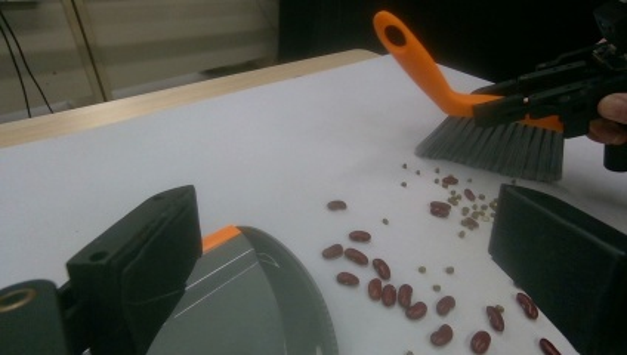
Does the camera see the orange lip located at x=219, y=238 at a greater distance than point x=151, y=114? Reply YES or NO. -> NO
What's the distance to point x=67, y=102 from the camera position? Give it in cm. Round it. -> 120 cm
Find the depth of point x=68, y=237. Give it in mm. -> 219 mm
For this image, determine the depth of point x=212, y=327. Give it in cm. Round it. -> 18 cm
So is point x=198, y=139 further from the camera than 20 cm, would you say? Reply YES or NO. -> YES
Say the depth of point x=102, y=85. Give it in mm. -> 1272 mm
